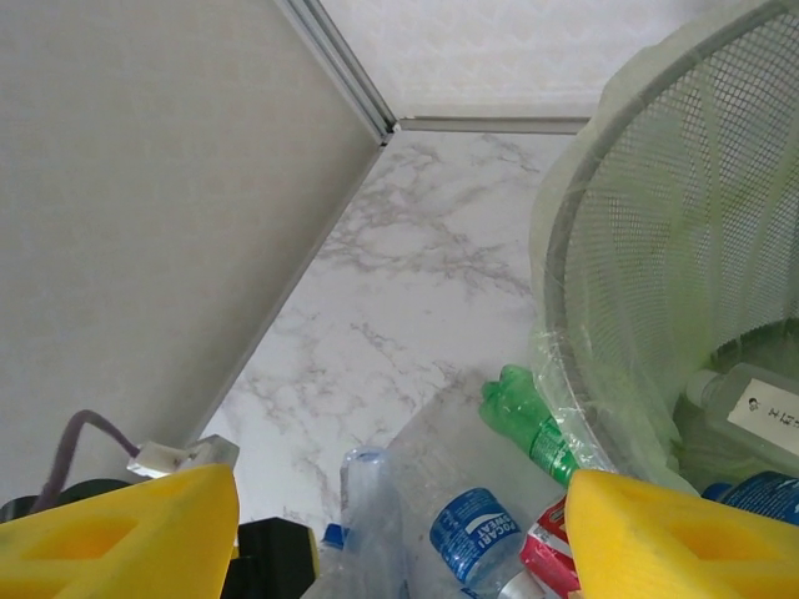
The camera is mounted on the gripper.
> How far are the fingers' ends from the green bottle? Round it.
Around 34 cm, I'd say.
